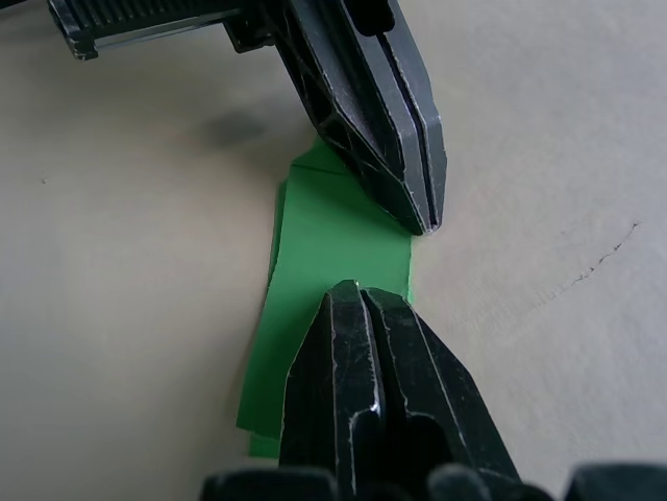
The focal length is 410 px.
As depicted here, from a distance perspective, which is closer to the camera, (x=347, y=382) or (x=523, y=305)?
(x=347, y=382)

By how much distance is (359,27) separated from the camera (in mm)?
101

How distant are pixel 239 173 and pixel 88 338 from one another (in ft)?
0.202

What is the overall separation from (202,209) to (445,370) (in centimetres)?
8.4

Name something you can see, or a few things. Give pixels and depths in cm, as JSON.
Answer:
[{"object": "paper", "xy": [340, 229], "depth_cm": 11.7}]

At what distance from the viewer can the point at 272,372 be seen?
99mm

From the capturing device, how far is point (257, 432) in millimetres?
93

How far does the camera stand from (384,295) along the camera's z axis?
0.306 ft

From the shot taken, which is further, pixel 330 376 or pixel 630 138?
pixel 630 138

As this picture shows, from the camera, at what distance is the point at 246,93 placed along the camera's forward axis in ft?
0.457

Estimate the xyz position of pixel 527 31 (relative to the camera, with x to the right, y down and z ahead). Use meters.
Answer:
(0.071, -0.078, 0.146)

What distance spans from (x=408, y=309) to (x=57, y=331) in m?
0.090

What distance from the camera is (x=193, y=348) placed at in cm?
10.3

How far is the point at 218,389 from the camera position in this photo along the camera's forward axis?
9.8cm

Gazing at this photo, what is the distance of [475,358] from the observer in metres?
0.099

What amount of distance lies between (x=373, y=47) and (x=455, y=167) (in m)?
0.044

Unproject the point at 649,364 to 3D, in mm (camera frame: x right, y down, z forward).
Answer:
(75, 28, 95)

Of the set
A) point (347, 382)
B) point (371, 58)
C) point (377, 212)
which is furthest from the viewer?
point (377, 212)
